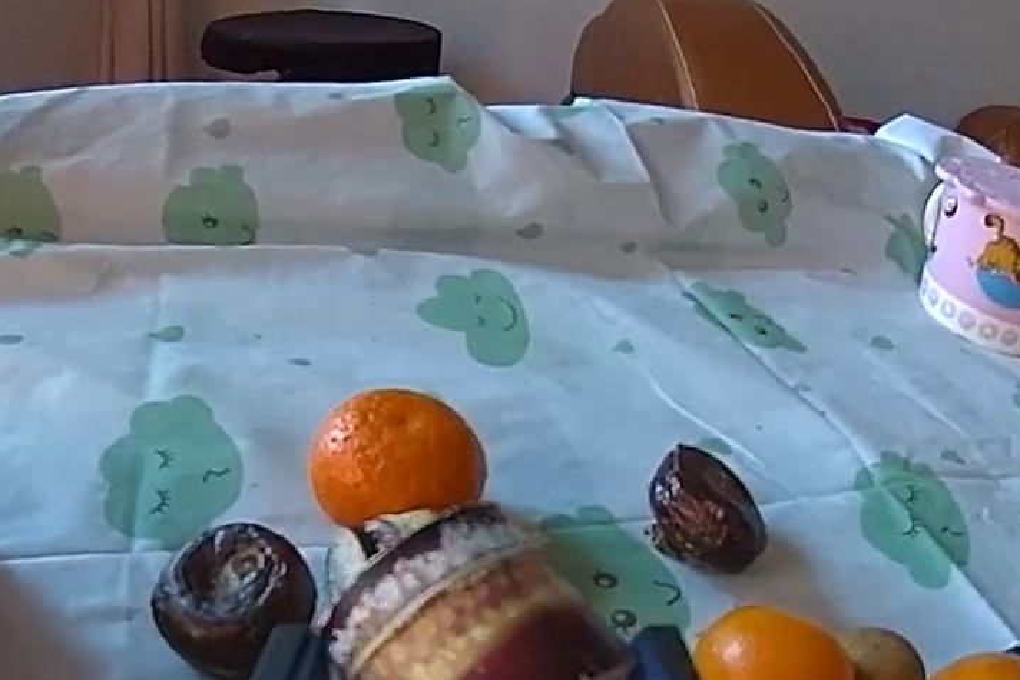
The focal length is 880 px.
- the small brown fruit near (704, 511) broader than 2.3 centimetres
- Yes.
- The small brown fruit near (704, 511) — depth, in cm?
- 22.7 centimetres.
- Identify whichever of the pink cup and the tangerine near (386, 453) lies farther from the camera.
- The pink cup.
- I'd like the distance from the camera to the small yellow fruit near (887, 666). (in cm)
- 18.6 centimetres.
